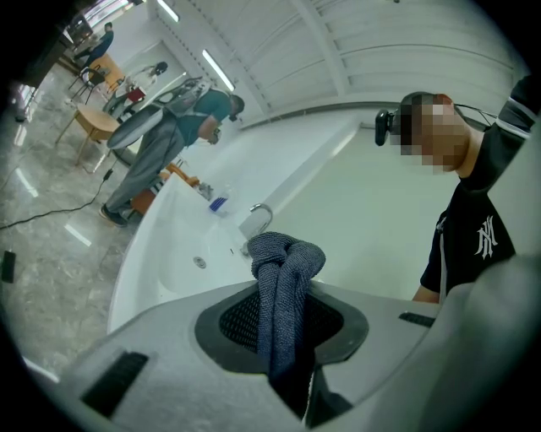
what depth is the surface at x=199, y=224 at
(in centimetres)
70.6 centimetres
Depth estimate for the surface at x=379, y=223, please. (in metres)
0.622 metres
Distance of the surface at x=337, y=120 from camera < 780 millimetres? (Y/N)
N
